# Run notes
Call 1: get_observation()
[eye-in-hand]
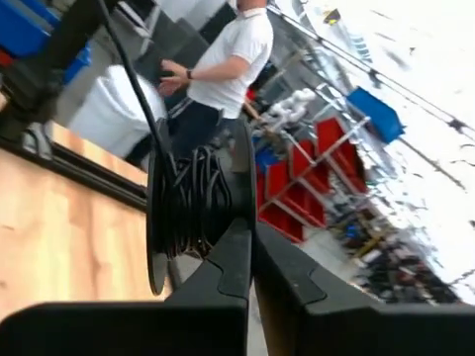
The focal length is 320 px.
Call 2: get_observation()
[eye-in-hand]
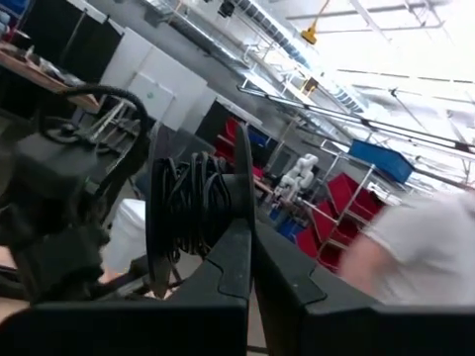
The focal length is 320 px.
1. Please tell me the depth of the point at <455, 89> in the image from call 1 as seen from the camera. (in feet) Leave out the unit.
13.1
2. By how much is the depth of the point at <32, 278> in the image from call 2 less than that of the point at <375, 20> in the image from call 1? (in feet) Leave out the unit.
13.7
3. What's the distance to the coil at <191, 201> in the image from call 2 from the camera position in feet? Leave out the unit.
0.4
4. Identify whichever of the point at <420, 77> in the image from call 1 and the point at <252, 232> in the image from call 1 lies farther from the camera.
point at <420, 77> in the image from call 1
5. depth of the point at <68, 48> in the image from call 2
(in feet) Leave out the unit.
12.0
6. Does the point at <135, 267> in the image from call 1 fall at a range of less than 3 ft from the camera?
yes
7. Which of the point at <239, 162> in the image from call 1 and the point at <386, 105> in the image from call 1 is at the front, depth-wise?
point at <239, 162> in the image from call 1
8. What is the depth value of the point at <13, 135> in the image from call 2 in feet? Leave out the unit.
8.4
